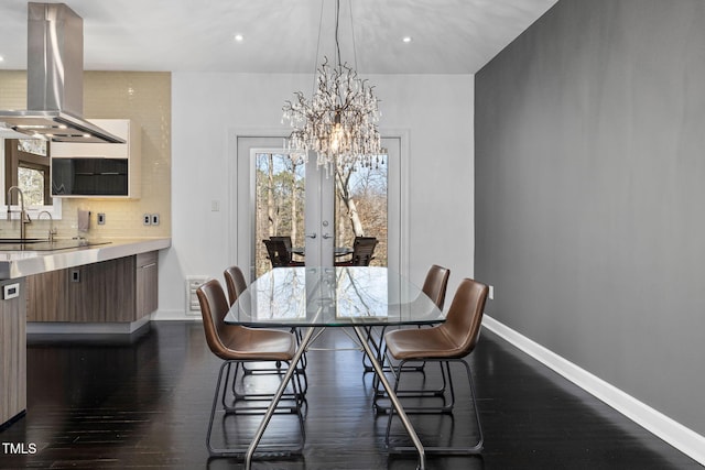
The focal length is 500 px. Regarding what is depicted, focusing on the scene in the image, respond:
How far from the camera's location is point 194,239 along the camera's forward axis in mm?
5715

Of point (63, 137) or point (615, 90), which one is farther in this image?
point (63, 137)

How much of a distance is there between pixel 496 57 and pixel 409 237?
2127 millimetres

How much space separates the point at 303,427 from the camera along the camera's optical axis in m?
2.51

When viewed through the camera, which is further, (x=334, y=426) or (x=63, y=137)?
(x=63, y=137)

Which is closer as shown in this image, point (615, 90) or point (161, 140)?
point (615, 90)

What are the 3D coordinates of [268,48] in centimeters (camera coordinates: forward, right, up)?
(489, -82, 181)

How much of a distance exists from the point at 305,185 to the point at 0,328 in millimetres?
3592

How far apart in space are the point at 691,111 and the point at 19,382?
383 cm

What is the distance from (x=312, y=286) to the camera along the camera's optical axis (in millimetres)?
3002

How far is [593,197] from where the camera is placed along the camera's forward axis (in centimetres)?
335

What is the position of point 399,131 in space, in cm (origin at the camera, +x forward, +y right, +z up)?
(579, 54, 119)

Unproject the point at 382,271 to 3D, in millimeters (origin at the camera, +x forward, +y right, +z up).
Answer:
(3852, 231, -278)

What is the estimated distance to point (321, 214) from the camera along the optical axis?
581 centimetres

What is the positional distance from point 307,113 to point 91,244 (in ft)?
7.64

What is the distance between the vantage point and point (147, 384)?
348 centimetres

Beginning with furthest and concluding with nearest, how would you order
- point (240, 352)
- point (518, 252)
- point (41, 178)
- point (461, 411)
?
point (41, 178) → point (518, 252) → point (461, 411) → point (240, 352)

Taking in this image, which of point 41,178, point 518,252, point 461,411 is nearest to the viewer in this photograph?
point 461,411

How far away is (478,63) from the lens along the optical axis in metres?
5.38

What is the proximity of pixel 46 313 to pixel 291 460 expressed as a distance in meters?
3.64

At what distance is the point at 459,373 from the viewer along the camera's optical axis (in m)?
3.75

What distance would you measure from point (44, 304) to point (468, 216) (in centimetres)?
451

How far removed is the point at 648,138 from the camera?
2.77 m
